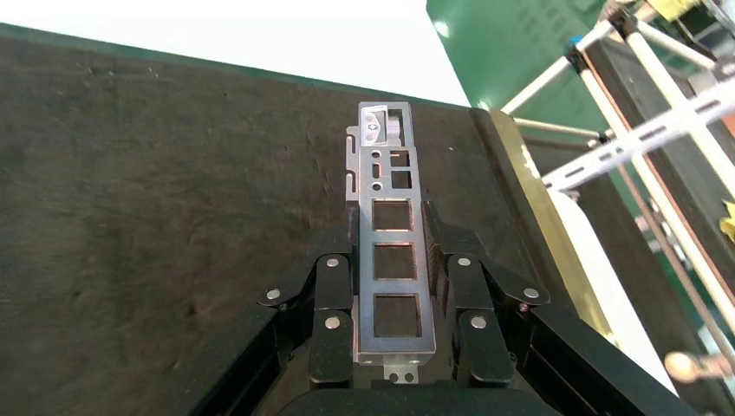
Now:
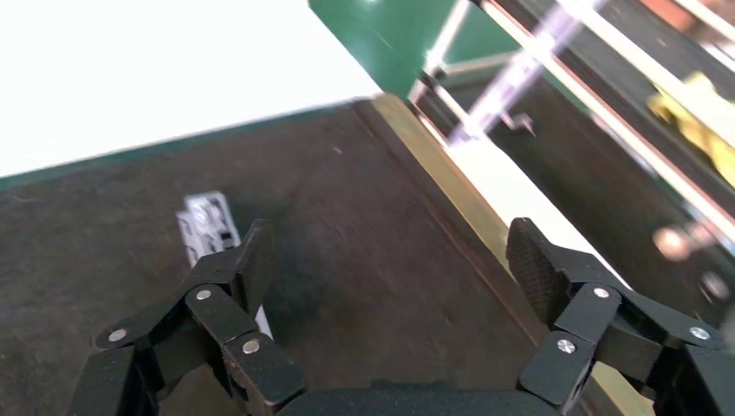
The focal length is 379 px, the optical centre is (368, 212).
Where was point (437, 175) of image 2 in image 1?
[535, 207]
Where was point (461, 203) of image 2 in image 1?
[552, 243]
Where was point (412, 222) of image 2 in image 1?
[503, 244]
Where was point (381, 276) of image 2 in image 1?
hidden
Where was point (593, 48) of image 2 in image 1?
[677, 147]
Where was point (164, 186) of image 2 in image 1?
[288, 116]
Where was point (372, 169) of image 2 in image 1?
[478, 178]
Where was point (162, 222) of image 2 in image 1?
[278, 150]
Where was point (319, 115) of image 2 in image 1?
[441, 107]
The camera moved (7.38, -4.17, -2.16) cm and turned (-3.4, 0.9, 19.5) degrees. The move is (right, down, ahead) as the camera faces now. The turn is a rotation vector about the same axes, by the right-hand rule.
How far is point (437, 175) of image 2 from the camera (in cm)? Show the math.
Same point in image 1: (535, 207)
Lens distortion: small
With the camera's turn undone = (535, 207) rotated by (3.4, -0.9, -19.5) degrees = (514, 130)
Disparity in x = 514 - 437 = 77 px
Pixels from centre = 514 - 368 = 146 px
Depth = (focal length * move right - pixels from centre * move ahead) / disparity = (379 * 7.38 - 146 * (-2.16)) / 77 = (2797.02 - (-315.36)) / 77 = 3112.38 / 77 = 40.4 cm
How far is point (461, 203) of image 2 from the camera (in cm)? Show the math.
Same point in image 1: (552, 243)
Lens distortion: small
With the camera's turn undone = (552, 243) rotated by (3.4, -0.9, -19.5) degrees = (541, 159)
Disparity in x = 541 - 461 = 80 px
Pixels from centre = 541 - 368 = 173 px
Depth = (focal length * move right - pixels from centre * move ahead) / disparity = (379 * 7.38 - 173 * (-2.16)) / 80 = (2797.02 - (-373.68)) / 80 = 3170.7 / 80 = 39.6 cm
